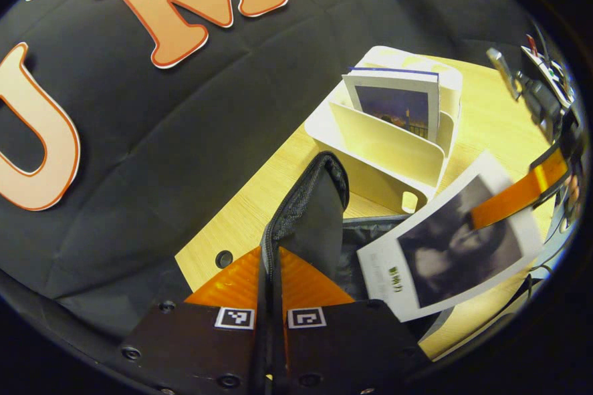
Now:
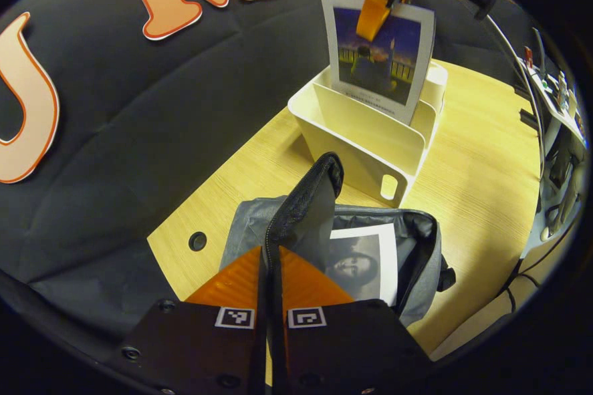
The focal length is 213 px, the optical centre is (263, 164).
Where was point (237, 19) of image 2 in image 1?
[245, 37]
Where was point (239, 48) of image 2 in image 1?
[250, 68]
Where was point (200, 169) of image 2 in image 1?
[224, 189]
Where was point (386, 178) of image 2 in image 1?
[406, 194]
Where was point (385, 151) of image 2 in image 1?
[404, 165]
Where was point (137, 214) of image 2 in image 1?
[164, 235]
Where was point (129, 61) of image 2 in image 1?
[142, 92]
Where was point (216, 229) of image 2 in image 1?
[242, 247]
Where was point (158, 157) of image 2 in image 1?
[182, 181]
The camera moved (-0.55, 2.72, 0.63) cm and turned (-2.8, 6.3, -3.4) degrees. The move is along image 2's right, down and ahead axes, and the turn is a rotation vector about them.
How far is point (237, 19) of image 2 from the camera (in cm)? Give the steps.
Match in image 1: (245, 37)
Lens distortion: too large to triangulate
Depth by eye ≈ 35.7 cm
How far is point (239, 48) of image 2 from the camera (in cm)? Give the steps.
Match in image 1: (250, 68)
Lens distortion: too large to triangulate
Depth by eye ≈ 40.9 cm
